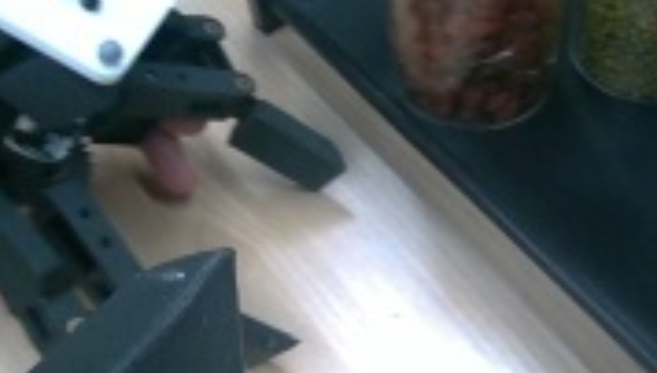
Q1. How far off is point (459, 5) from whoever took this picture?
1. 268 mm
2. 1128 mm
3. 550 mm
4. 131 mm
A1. 1.

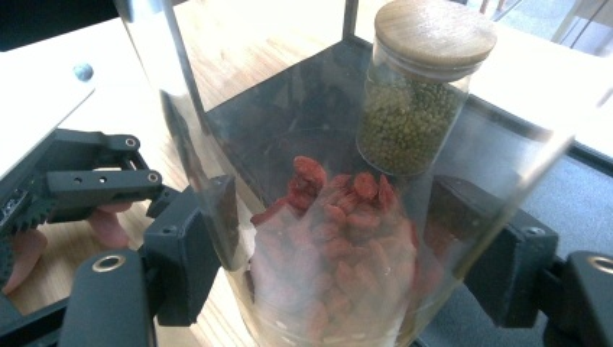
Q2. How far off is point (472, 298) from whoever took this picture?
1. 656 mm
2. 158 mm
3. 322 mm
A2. 2.

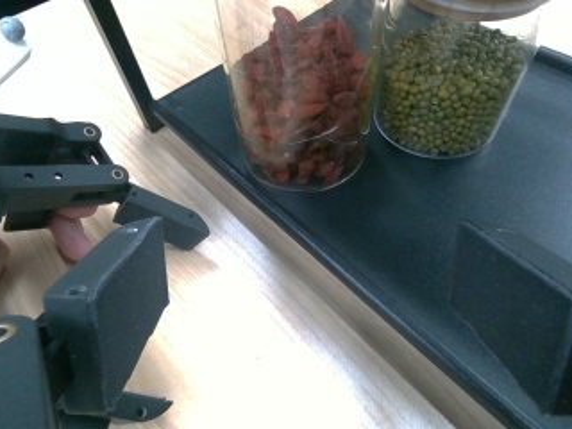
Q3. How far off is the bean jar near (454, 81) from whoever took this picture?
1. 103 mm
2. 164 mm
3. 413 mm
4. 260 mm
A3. 2.

